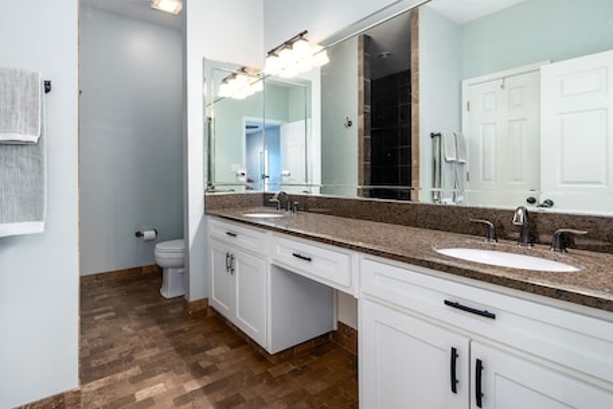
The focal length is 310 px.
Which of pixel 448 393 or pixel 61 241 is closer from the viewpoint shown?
pixel 448 393

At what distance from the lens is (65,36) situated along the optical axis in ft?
4.19

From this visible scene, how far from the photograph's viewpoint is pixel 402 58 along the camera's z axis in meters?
1.79

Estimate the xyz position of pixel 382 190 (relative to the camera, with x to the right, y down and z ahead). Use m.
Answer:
(0.43, -0.10, 1.96)

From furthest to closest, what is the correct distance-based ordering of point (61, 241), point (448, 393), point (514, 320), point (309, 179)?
1. point (309, 179)
2. point (61, 241)
3. point (448, 393)
4. point (514, 320)

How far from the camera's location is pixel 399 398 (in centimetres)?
126

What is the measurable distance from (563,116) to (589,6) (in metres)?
0.40

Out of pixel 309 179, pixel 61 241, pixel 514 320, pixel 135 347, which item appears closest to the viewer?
pixel 514 320

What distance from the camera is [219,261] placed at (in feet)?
7.47

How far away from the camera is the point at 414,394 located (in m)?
1.21

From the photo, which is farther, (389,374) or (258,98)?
(258,98)

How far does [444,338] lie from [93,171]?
3195 mm

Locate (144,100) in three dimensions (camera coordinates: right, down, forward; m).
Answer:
(-1.77, -1.13, 3.11)

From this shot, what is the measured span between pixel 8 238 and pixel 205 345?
1.30 meters

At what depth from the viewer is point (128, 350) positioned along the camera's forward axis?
76.8 inches

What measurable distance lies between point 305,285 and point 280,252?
39 centimetres

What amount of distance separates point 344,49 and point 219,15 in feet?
3.73

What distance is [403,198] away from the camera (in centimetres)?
183

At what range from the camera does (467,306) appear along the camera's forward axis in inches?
40.8

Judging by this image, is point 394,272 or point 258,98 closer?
point 394,272

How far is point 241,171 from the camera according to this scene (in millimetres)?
2725

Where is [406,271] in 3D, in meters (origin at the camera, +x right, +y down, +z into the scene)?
(0.33, 0.22, 1.17)

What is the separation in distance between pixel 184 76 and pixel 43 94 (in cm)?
119
